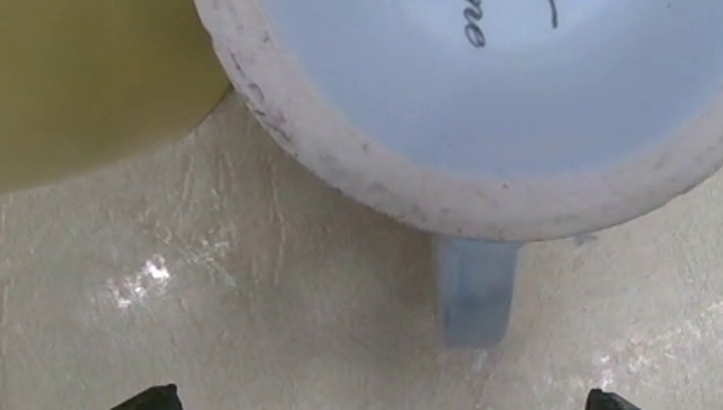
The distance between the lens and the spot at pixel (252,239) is 0.18 m.
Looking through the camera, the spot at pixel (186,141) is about 0.18 m away.
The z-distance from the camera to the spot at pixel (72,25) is 0.10 m.
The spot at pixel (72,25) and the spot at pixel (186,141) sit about 0.08 m from each other.
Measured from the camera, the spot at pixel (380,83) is 0.08 m away.
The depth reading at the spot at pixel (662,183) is 0.08 m.
